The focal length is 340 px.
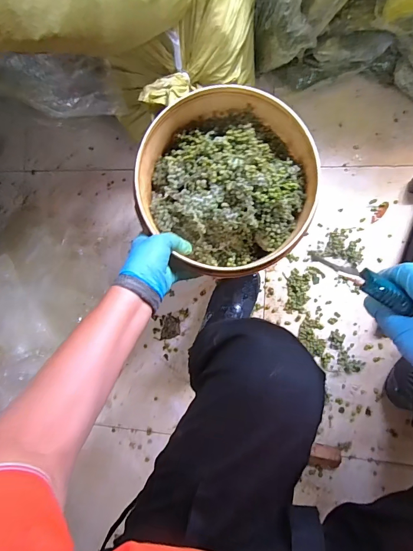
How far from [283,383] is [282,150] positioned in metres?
0.379

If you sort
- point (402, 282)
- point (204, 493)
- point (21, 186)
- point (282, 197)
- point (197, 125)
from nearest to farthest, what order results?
point (402, 282) < point (204, 493) < point (282, 197) < point (197, 125) < point (21, 186)

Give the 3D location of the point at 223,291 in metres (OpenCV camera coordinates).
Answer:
(0.035, 0.033, 0.709)

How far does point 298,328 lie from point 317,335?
41mm

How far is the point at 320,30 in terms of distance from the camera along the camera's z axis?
0.590m

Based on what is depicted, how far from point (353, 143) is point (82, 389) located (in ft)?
2.237

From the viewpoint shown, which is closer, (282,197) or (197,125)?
(282,197)

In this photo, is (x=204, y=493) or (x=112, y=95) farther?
(x=112, y=95)

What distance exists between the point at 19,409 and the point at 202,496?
7.21 inches

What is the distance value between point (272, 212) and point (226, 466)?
33.2 cm

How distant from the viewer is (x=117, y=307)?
0.386 meters

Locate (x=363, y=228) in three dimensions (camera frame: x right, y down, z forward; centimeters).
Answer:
(32.4, -9.8, 69.2)

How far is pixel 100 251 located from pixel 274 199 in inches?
18.61

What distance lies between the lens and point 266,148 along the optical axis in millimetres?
495

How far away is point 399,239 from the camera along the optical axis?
0.679 meters

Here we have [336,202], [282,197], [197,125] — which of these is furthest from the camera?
[336,202]

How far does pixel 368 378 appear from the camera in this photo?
2.244 feet

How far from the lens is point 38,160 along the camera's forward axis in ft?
2.802

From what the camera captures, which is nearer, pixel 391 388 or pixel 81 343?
pixel 81 343

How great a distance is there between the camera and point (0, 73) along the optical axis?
610mm

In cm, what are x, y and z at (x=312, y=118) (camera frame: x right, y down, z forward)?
(22.7, -33.6, 71.6)

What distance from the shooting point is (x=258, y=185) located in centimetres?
46.4

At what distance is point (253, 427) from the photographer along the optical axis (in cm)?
28.4
